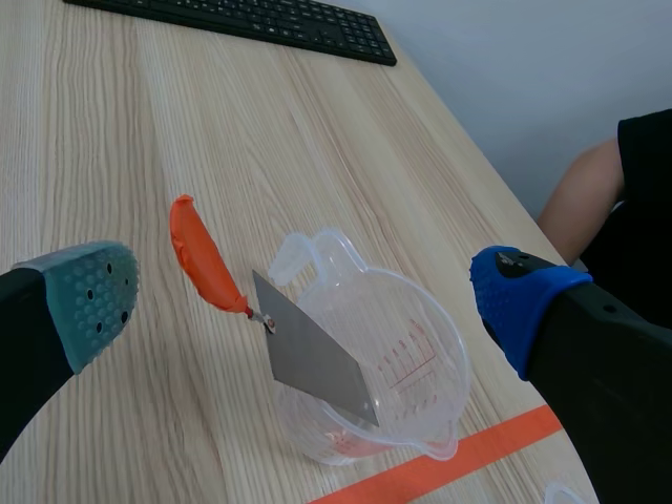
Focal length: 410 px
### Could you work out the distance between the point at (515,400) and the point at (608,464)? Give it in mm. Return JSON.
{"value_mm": 269}

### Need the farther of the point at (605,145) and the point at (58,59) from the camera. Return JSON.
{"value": "point at (605,145)"}

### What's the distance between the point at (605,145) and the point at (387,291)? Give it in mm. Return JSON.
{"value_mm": 542}

